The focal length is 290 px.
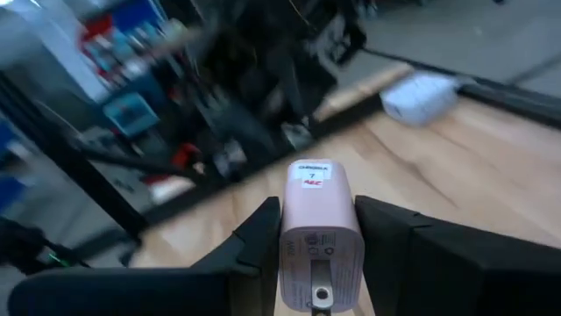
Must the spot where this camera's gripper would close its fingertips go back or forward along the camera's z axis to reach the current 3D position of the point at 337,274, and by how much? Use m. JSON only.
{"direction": "back", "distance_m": 0.023}

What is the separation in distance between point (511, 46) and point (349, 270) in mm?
2631

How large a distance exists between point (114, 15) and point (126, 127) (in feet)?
2.822

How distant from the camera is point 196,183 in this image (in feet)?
2.207

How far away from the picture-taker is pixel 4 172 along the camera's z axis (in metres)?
3.462

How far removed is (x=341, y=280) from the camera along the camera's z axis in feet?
0.286

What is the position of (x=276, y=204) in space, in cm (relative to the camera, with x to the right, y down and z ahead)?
(-0.2, 1.5, 9.6)

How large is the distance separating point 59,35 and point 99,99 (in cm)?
194.4

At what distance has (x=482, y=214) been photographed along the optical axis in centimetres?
33.8

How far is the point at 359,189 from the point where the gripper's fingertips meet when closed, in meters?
0.370

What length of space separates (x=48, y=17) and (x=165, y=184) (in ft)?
12.732

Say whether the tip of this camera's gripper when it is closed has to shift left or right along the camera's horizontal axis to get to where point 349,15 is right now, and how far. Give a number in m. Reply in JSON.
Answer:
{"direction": "right", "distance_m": 0.045}

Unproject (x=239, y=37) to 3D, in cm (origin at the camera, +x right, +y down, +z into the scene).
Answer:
(-3.5, -10.4, 24.0)

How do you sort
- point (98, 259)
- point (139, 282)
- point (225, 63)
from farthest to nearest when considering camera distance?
point (98, 259), point (225, 63), point (139, 282)

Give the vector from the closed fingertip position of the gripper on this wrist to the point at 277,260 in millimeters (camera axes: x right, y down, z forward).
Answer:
(-12, 10, -29)

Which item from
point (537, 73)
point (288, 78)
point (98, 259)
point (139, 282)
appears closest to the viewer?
point (139, 282)

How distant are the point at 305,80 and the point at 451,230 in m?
0.183

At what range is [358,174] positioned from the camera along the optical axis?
1.600 feet

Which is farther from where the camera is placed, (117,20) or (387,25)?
(387,25)

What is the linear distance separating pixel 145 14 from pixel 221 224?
7.345ft

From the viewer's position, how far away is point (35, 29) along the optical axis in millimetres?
3331

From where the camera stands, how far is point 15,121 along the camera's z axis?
0.480 meters

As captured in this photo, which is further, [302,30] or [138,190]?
[138,190]

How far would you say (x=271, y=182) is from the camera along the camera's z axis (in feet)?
1.913

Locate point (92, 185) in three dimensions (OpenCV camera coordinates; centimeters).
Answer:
(-37.7, 5.1, 56.2)

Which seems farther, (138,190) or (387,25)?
(387,25)

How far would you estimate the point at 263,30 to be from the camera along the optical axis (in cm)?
23.4
